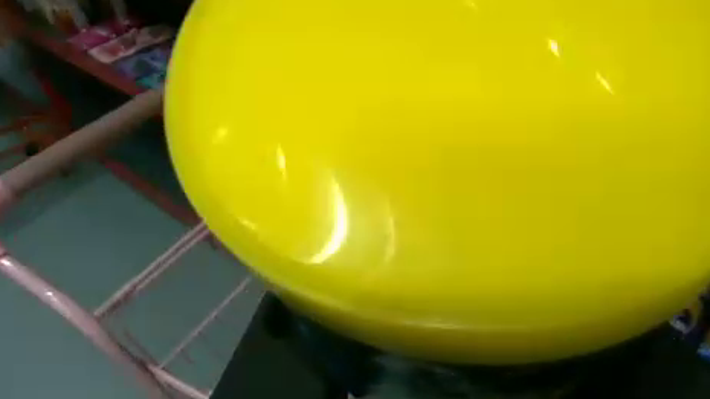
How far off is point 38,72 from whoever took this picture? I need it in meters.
Approximately 2.056 m.
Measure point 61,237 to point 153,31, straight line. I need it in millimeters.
Approximately 707 mm.
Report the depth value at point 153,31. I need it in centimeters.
Approximately 145.6 cm.
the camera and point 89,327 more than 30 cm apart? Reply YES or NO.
YES.
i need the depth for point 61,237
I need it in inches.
Approximately 64.3 in.
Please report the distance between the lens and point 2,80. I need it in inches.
Approximately 83.3 in.
